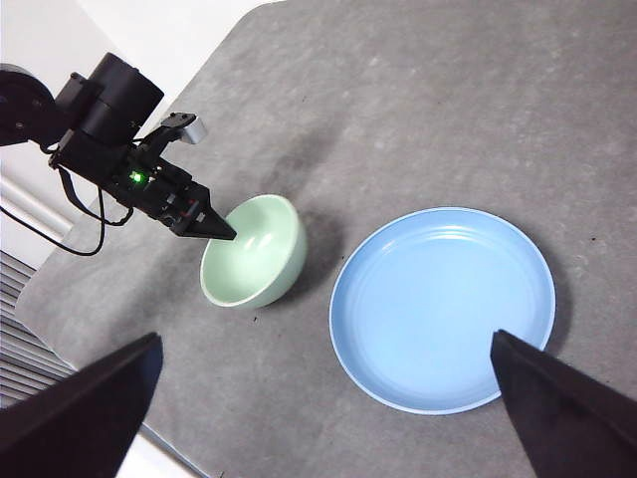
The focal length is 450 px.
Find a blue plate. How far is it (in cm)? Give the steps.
Position in the image: (443, 310)
Endpoints: (363, 391), (516, 228)
Size in the image = √((516 − 363)² + (391 − 228)²) = 224 px
Real size ≈ 19.5 cm
Depth = focal length × real size / size in the image = 450 × 19.5 / 224 = 39.2 cm
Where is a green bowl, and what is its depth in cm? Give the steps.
Position in the image: (254, 252)
Endpoints: (220, 306), (291, 205)
Size in the image = √((291 − 220)² + (306 − 205)²) = 123 px
Real size ≈ 13.1 cm
Depth = focal length × real size / size in the image = 450 × 13.1 / 123 = 47.9 cm
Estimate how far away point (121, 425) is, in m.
0.10
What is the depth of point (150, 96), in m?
0.43
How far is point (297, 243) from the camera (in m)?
0.46
